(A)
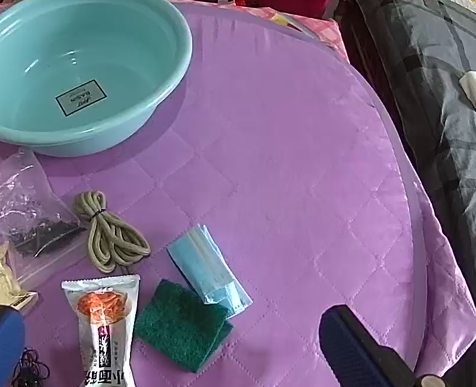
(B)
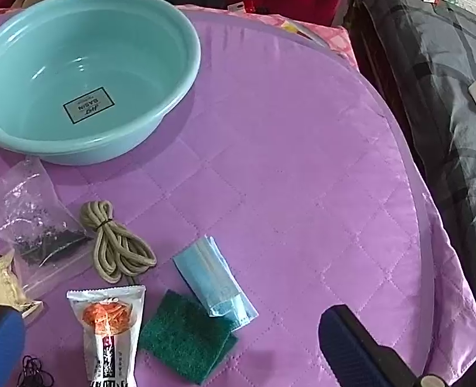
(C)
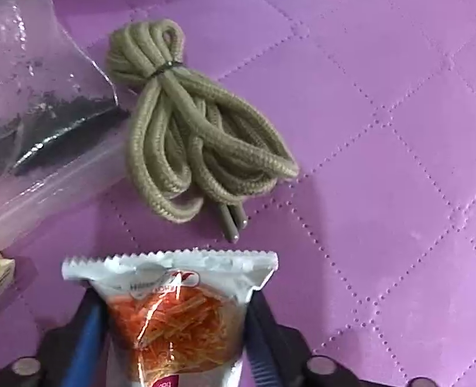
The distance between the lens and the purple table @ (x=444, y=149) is 0.15 meters.
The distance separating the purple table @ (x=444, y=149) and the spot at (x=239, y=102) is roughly 0.10 meters.
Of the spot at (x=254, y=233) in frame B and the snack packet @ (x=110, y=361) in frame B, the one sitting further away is the spot at (x=254, y=233) in frame B.
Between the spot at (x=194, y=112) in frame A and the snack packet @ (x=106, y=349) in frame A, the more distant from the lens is the spot at (x=194, y=112) in frame A.
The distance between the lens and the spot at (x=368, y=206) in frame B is 0.41 meters.
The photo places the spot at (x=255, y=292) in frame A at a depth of 0.35 meters.
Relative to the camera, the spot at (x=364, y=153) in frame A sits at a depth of 0.44 meters.
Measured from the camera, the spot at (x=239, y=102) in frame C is 0.13 meters away.
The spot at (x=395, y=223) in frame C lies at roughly 0.14 meters from the camera.
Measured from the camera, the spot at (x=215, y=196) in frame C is 0.13 meters away.
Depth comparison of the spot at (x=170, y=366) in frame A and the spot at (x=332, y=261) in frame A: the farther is the spot at (x=332, y=261) in frame A.
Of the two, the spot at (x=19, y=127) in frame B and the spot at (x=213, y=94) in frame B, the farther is the spot at (x=213, y=94) in frame B.
